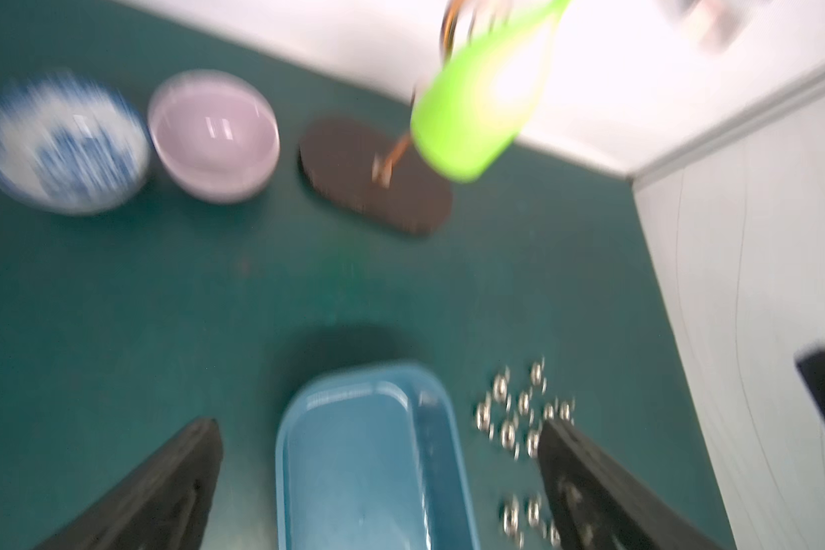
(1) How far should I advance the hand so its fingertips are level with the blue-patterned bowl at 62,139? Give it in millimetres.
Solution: 256 millimetres
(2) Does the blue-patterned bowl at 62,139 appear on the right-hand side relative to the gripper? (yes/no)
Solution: no
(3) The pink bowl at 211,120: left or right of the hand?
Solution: left
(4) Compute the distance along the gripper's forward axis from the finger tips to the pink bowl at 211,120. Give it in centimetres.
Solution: 30.9 centimetres
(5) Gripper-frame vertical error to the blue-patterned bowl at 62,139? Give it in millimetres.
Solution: up 35 millimetres
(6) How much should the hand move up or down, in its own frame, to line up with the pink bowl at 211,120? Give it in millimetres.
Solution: up 44 millimetres
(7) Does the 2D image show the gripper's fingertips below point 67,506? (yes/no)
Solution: no
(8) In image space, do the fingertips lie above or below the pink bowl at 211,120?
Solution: below
